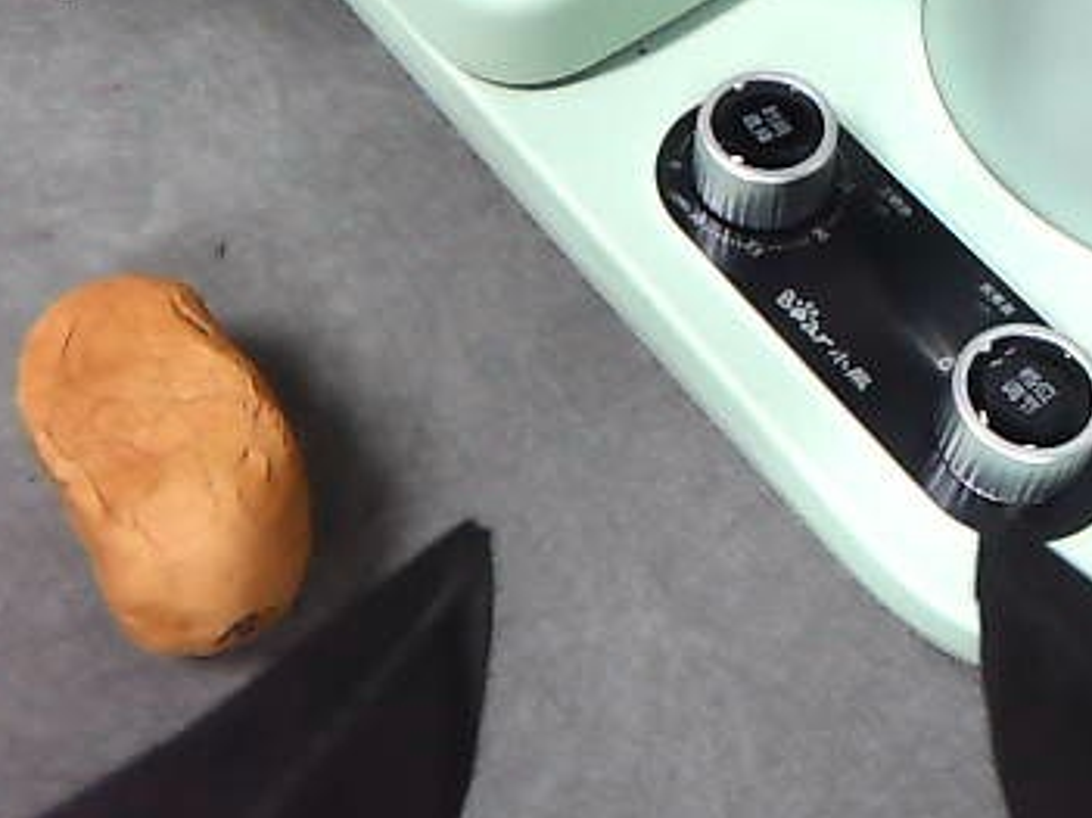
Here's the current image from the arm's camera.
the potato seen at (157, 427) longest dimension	89 mm.
